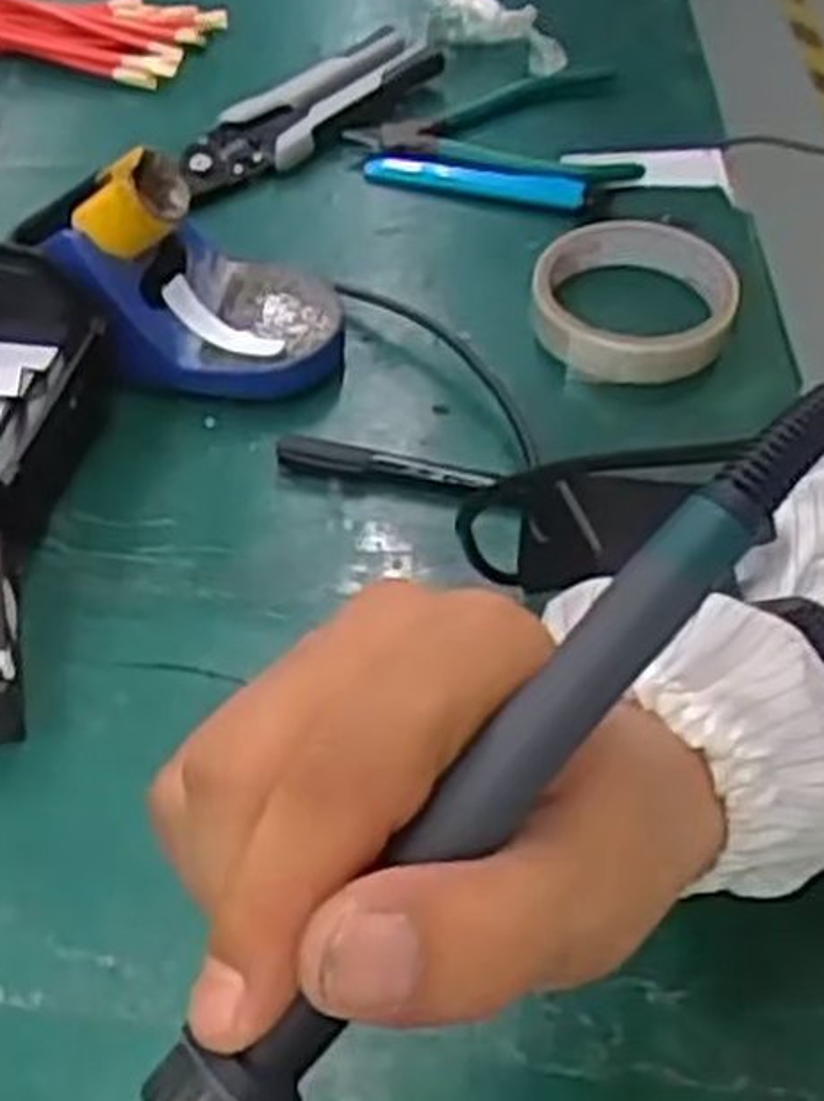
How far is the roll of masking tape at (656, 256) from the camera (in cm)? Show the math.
Opposite edges: (530, 302), (740, 302)
Real size ≈ 9.5 cm
Size in the image = 740 − 530 = 210 px
Focal length ≈ 1340 px
Depth = focal length × real size ÷ size in the image = 1340 × 9.5 ÷ 210 = 60.6 cm
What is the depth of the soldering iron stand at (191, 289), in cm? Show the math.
Opposite edges: (80, 197), (316, 389)
Real size ≈ 13.2 cm
Size in the image = √((316 − 80)² + (389 − 197)²) = 304 px
Depth = focal length × real size ÷ size in the image = 1340 × 13.2 ÷ 304 = 58.2 cm
